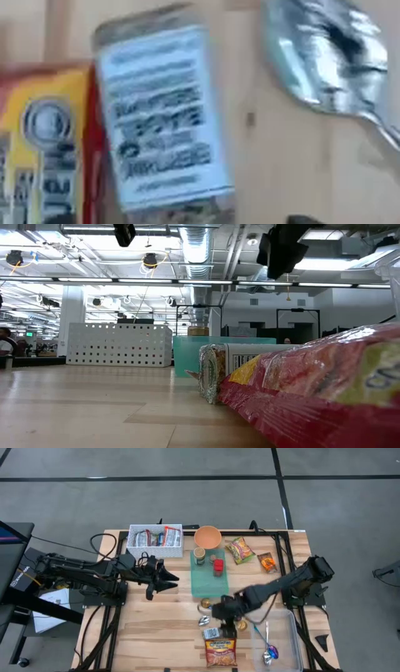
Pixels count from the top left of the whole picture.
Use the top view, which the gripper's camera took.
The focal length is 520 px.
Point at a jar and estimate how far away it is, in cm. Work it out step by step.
Pixel: (165, 161)
Opposite edges: (111, 160), (222, 141)
Span in the image = sqrt((222 - 111)^2 + (160 - 141)^2) = 113 px
True span ≈ 4.3 cm
Distance from the camera = focal length * true span / span in the image = 520 * 4.3 / 113 = 19.8 cm
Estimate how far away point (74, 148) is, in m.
0.217
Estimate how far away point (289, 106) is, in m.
0.226
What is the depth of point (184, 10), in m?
0.202
